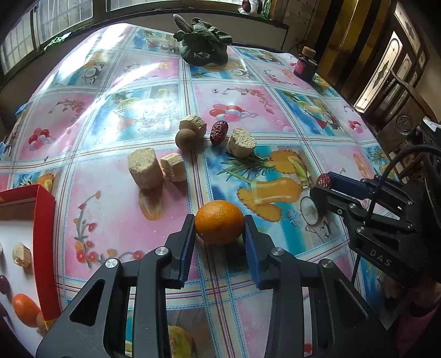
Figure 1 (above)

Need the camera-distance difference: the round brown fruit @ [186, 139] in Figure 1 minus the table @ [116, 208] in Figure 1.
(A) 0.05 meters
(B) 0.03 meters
B
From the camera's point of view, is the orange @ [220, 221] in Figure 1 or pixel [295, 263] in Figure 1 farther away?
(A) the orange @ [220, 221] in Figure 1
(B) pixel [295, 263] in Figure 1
A
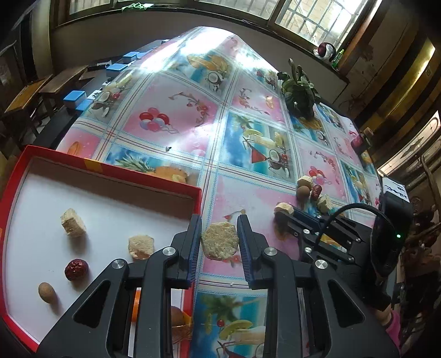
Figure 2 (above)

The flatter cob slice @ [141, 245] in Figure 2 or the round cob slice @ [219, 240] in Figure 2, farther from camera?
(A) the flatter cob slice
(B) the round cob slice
A
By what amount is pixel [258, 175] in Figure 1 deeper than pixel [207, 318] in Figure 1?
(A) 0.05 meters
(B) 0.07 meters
B
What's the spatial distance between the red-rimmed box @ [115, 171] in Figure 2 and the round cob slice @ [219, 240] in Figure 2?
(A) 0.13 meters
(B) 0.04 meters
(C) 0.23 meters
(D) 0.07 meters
A
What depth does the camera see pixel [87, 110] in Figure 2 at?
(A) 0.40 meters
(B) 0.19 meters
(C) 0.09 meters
B
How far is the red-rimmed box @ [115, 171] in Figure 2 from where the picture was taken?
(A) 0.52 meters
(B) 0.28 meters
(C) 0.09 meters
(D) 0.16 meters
D
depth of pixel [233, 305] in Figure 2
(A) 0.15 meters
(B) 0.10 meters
A
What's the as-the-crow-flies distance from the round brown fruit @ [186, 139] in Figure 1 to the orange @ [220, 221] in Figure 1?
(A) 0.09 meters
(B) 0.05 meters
A
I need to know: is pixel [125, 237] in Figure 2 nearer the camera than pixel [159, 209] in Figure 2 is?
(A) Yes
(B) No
A
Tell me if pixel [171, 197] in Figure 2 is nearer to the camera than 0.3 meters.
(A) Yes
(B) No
A
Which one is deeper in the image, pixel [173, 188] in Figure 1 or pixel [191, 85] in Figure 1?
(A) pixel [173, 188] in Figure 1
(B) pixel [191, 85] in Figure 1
B
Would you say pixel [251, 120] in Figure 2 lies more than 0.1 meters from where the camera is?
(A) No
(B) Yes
B
